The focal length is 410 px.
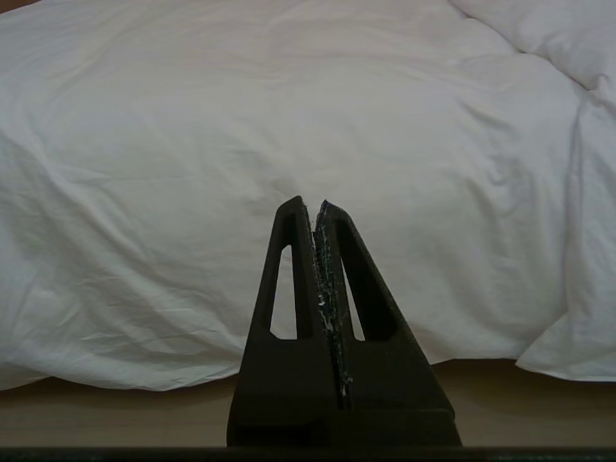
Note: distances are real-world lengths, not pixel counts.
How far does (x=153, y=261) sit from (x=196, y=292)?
0.071 metres

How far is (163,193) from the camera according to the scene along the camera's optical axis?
51.4 cm

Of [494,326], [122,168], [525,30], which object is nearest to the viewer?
[122,168]

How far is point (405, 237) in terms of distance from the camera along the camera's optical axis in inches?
21.15

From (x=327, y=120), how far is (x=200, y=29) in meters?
0.438

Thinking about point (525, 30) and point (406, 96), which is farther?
point (525, 30)

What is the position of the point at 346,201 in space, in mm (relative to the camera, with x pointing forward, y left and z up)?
(518, -46, 37)

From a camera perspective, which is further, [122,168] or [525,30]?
[525,30]

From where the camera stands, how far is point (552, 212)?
543 mm

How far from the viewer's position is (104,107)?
1.742 ft

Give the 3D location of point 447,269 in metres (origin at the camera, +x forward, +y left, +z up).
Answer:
(0.566, -0.185, -0.052)

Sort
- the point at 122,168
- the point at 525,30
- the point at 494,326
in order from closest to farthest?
the point at 122,168
the point at 494,326
the point at 525,30

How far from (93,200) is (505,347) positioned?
2.032ft

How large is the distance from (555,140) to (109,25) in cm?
83.5

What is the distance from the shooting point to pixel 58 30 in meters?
0.788

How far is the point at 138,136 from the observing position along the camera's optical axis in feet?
1.694

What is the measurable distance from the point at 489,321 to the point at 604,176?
0.238 meters

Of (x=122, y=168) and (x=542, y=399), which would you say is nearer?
(x=122, y=168)

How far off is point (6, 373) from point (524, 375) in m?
0.939

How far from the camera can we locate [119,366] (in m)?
0.615

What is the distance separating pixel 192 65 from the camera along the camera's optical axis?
24.67 inches

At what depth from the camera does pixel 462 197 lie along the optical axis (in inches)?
21.00

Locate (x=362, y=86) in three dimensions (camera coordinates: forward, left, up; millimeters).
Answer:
(567, -73, 196)
